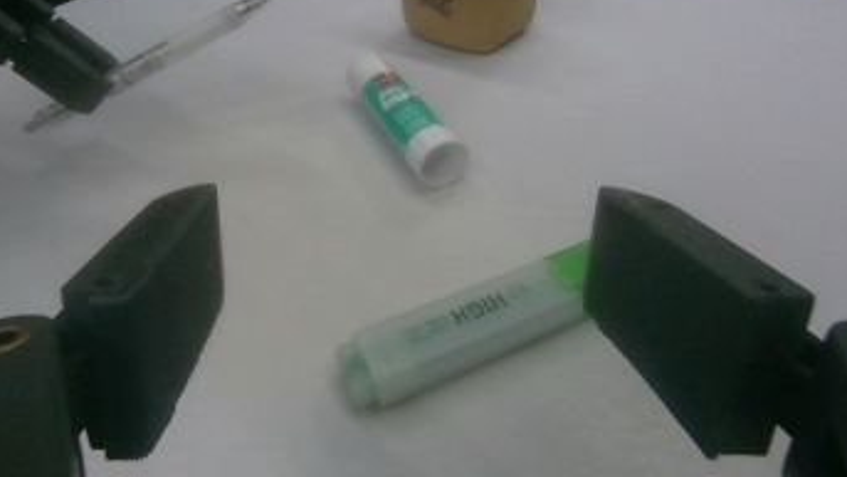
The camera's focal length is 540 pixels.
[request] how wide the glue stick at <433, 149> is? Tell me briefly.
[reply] I'd put it at 22 millimeters.
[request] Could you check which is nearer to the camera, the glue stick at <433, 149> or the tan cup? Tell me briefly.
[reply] The glue stick is nearer the lens.
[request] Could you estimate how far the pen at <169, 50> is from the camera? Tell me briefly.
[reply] Its depth is about 270 millimeters.
